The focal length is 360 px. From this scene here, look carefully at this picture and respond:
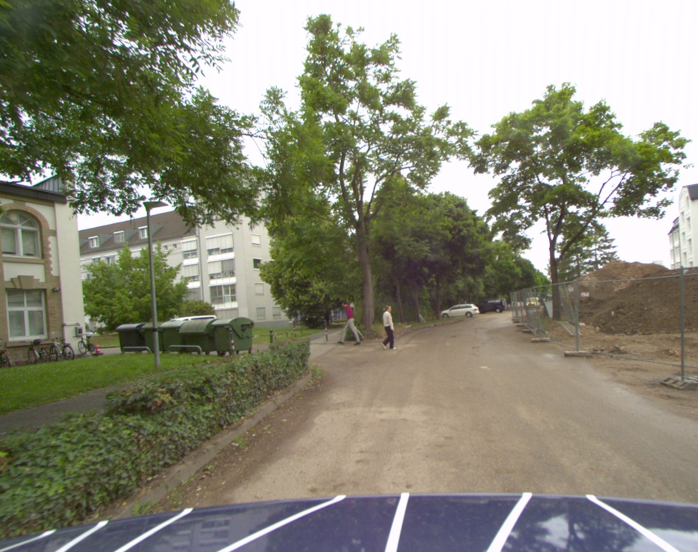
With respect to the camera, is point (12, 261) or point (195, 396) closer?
point (195, 396)

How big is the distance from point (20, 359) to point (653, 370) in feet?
76.4

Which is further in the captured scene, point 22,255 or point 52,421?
point 22,255

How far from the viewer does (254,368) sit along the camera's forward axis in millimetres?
5696

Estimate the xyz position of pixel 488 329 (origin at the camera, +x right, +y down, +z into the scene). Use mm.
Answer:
(8135, 3054, 19643)

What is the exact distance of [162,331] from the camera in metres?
15.7

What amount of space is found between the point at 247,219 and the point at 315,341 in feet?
44.4

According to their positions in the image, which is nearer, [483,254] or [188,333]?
[188,333]

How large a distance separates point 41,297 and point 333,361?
1500 centimetres

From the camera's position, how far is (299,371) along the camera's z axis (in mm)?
7970

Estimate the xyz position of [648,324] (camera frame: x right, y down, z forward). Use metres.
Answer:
(11.69, 1.81, 12.23)

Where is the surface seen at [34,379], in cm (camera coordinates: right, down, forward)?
(-818, 283, 1088)

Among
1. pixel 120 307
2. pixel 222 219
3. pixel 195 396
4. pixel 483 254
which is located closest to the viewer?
pixel 195 396

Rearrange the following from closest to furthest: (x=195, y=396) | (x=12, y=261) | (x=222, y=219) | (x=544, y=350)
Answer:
(x=195, y=396) < (x=222, y=219) < (x=544, y=350) < (x=12, y=261)

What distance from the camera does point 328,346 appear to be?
16689 millimetres

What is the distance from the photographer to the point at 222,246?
160 ft

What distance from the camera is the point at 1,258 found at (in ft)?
59.1

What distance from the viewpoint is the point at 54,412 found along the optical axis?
7.05 metres

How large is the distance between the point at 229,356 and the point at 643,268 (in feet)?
98.2

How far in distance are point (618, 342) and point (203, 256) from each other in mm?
48045

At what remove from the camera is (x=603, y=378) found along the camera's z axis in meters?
6.76

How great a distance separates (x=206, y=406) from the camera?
4284mm

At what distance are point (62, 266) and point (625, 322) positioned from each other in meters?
25.5
